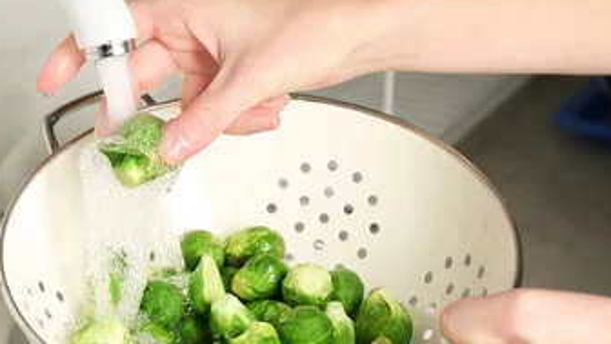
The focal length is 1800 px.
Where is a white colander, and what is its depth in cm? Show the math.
Position in the image: (326, 224)
Opposite edges: (2, 279), (519, 264)
Size in the image = √((519 − 2)² + (279 − 264)²) = 517 px
True size ≈ 25.9 cm
Distance = focal length × true size ÷ size in the image = 1800 × 25.9 ÷ 517 = 90.2 cm
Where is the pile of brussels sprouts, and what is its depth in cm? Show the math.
Position in the image: (250, 332)
Opposite edges: (71, 335), (410, 332)
Size in the image = √((410 − 71)² + (335 − 332)²) = 339 px
True size ≈ 16.5 cm
Distance = focal length × true size ÷ size in the image = 1800 × 16.5 ÷ 339 = 87.6 cm
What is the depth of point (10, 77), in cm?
111.3
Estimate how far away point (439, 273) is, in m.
0.92
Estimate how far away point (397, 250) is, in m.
0.94
